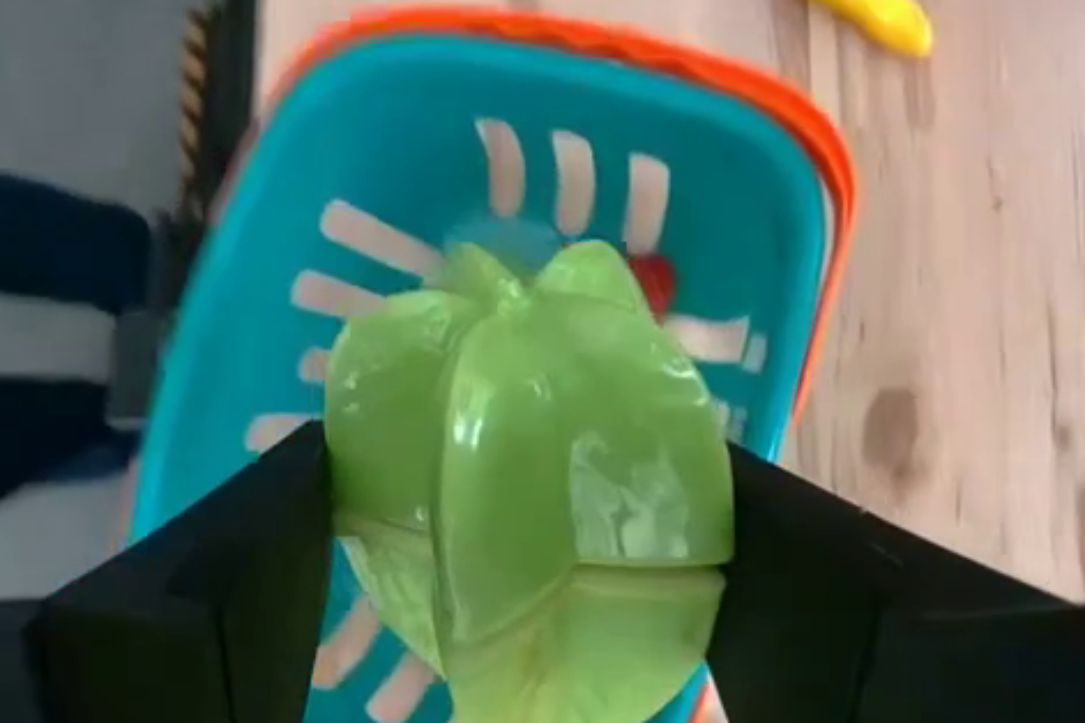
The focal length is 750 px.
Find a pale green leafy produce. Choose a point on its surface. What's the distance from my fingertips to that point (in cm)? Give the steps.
Where the fingertips would meet: pixel (509, 453), depth ≈ 10.9 cm
Pale green leafy produce: pixel (528, 447), depth ≈ 8.3 cm
Forward = object depth − fingertip depth = 8.3 − 10.9 = -2.6 cm
Right of the fingertips ≈ 0.0 cm
Down from the fingertips ≈ -0.5 cm
Distance = √(forward² + right² + down²) = √((-2.6)² + 0.0² + (-0.5)²) = 2.6 cm
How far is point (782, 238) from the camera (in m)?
0.185
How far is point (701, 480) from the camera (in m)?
0.085
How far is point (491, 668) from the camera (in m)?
0.087
